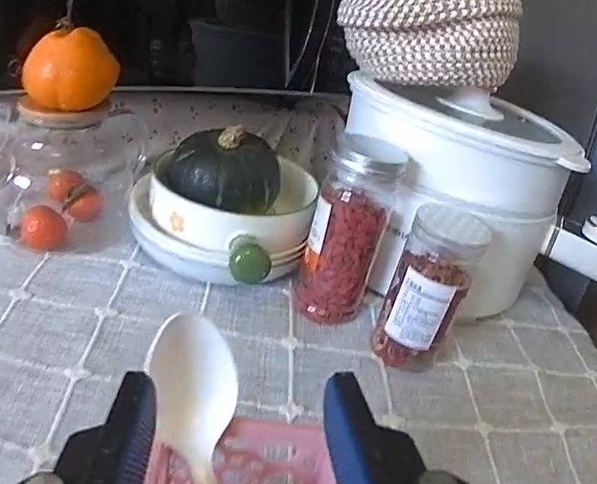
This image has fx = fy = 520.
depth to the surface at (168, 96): 55.3 centimetres
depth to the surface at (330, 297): 41.8 centimetres
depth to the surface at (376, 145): 39.1 centimetres
